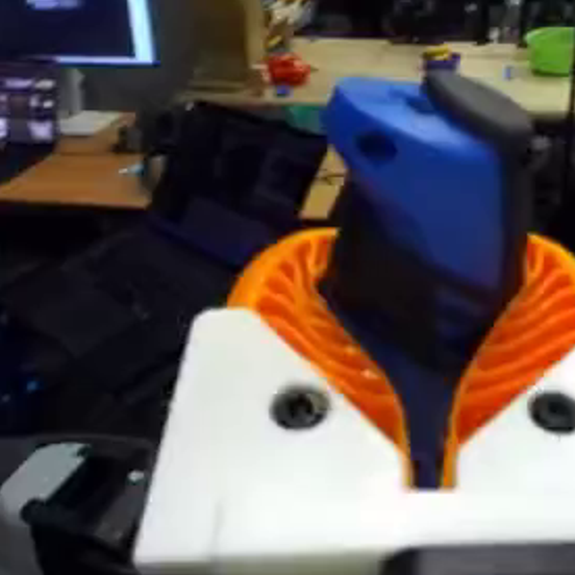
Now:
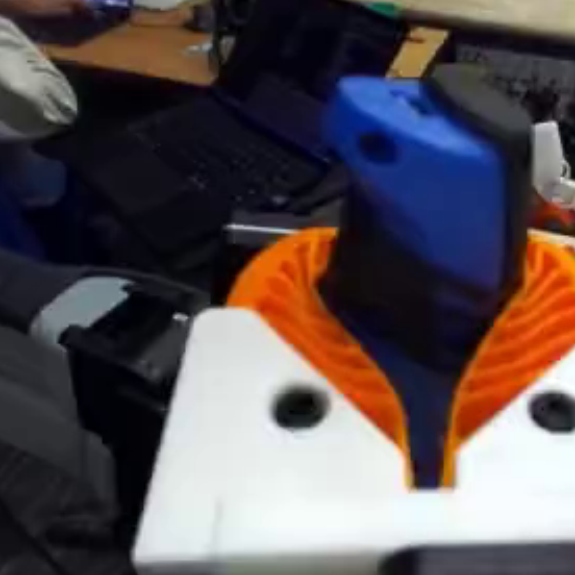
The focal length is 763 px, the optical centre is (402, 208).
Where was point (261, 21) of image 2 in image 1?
[187, 146]
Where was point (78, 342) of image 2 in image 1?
[38, 515]
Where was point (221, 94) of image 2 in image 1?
[156, 219]
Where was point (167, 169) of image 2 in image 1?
[109, 304]
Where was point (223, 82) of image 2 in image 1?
[157, 206]
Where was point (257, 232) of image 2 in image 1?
hidden
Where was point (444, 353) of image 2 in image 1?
on the gripper
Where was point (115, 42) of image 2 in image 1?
[44, 174]
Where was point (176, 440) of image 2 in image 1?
on the gripper
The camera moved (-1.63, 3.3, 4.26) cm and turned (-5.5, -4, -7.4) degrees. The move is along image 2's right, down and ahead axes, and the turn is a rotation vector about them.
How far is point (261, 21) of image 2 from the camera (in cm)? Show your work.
Same point in image 1: (187, 146)
Lens distortion: small
Without the rotation = (187, 146) rotated by (5.5, 4, 7.4) degrees = (255, 49)
Disparity in y = 49 − 21 = 28 px
Pixels from centre = 49 − 208 = -159 px
Depth = (focal length × move down − pixels from centre × move ahead) / disparity = (763 × 3.3 − (-159) × 4.26) / 28 = (2517.9 − (-677.34)) / 28 = 3195.24 / 28 = 114.1 cm
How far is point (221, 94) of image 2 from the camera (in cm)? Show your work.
Same point in image 1: (156, 219)
Lens distortion: small
Without the rotation = (156, 219) rotated by (5.5, 4, 7.4) degrees = (218, 118)
Disparity in y = 118 − 94 = 24 px
Pixels from centre = 118 − 208 = -90 px
Depth = (focal length × move down − pixels from centre × move ahead) / disparity = (763 × 3.3 − (-90) × 4.26) / 24 = (2517.9 − (-383.4)) / 24 = 2901.3 / 24 = 120.9 cm
